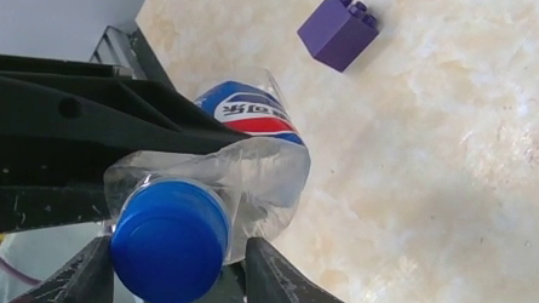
Turn the picture a full 360 degrees. Is the bottle located at <191, 201> now to the left or right of the purple cube located at <338, 30>?

left

Suppose the image were accidentally flipped horizontally. Would the purple cube located at <338, 30> then show up to the left or right of the bottle located at <191, 201>?

left

Cutting a taut straight cable from the camera to each object, which object, the purple cube located at <338, 30> or the bottle located at <191, 201>, gets the longer cable?

the purple cube

